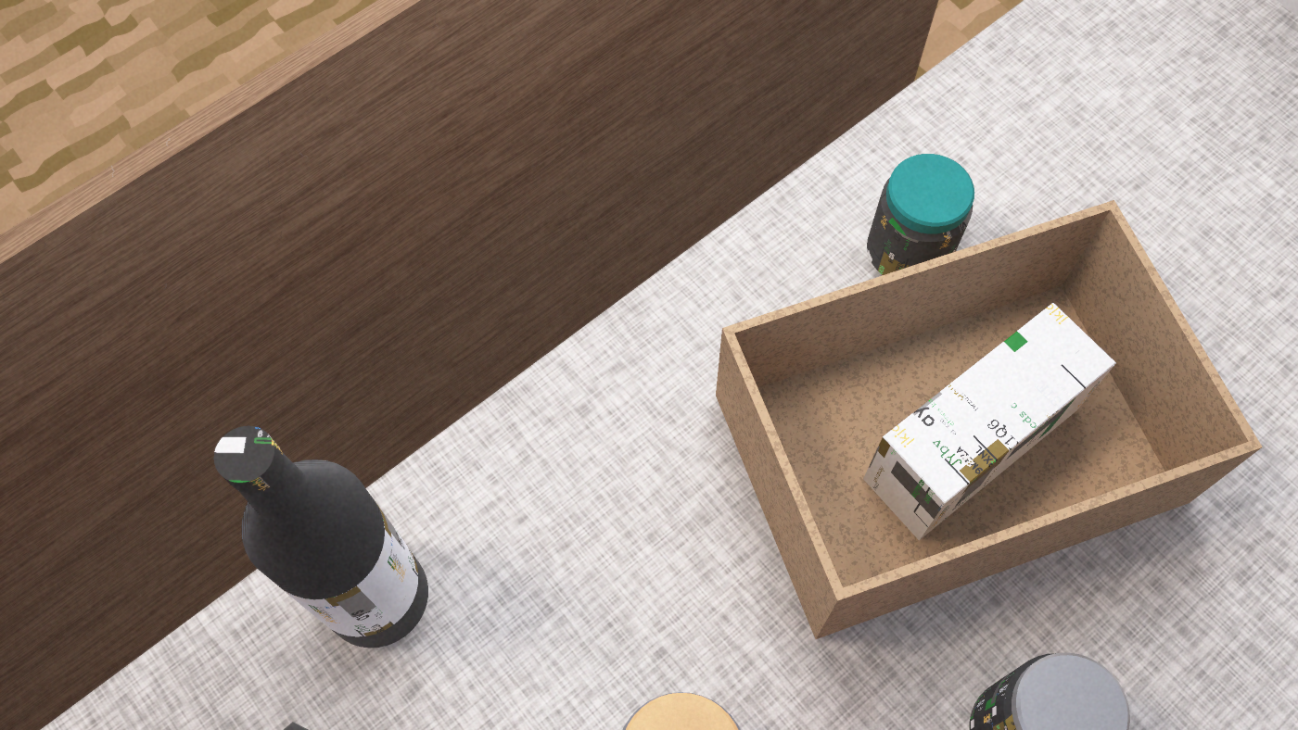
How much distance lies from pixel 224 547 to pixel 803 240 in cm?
71.6

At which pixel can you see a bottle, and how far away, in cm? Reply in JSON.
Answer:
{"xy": [324, 540], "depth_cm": 67.6}

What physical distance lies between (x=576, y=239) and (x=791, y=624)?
582mm

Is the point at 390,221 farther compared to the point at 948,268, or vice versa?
the point at 390,221

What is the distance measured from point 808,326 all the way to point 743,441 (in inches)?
3.85

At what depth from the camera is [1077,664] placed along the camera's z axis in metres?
0.735

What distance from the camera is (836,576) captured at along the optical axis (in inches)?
29.79

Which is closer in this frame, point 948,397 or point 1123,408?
point 948,397

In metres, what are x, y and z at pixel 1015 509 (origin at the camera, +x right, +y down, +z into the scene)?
(0.271, 0.107, 0.894)

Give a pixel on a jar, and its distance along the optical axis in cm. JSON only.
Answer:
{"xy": [920, 212], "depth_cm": 89.1}

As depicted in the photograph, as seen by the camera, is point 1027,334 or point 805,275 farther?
point 805,275

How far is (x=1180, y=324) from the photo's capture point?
2.706ft

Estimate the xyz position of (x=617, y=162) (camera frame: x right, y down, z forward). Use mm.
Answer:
(-33, -209, 1248)

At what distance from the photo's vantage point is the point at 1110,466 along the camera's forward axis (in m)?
0.907

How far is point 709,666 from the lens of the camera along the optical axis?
853 millimetres

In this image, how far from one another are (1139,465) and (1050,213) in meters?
0.224

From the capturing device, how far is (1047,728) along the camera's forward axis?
720mm

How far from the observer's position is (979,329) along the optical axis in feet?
3.132

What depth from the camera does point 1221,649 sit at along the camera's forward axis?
0.854 m
